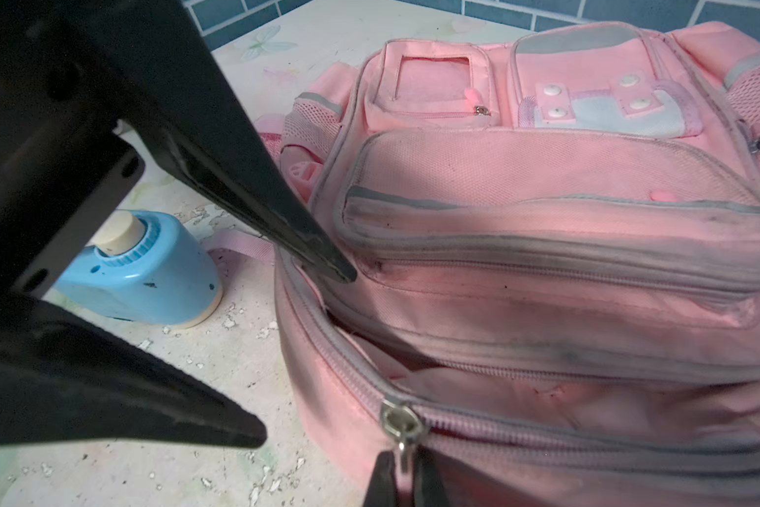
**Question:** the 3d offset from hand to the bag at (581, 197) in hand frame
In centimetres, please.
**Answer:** right: 8.9, up: 4.8 and forward: 9.6

